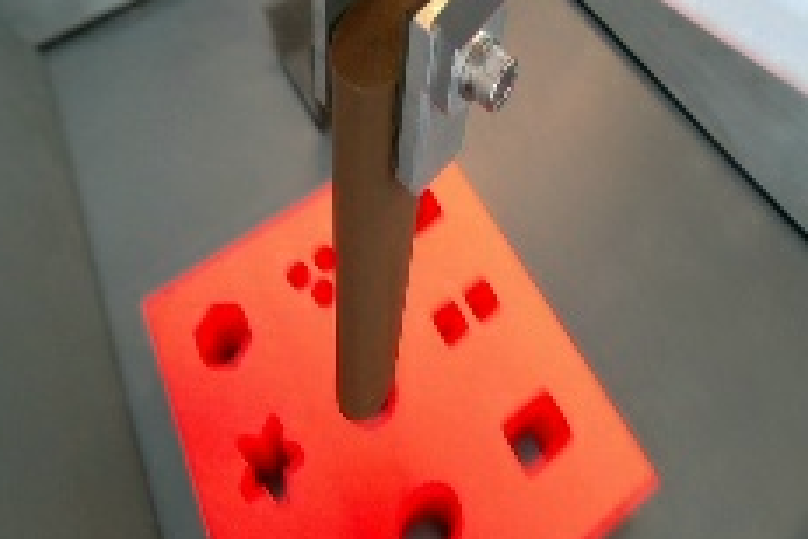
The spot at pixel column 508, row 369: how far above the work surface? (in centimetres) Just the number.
5.0
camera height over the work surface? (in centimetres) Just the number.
36.2
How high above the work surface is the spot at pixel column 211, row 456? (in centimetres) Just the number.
5.0
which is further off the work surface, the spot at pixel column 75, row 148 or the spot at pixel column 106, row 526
spot at pixel column 106, row 526
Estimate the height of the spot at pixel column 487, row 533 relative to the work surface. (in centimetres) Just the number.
5.0
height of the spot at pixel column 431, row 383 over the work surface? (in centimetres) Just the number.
4.9
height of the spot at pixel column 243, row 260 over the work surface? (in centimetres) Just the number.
5.0
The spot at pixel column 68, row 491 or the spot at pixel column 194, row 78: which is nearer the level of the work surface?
spot at pixel column 194, row 78
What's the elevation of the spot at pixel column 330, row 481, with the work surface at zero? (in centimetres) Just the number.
5.0
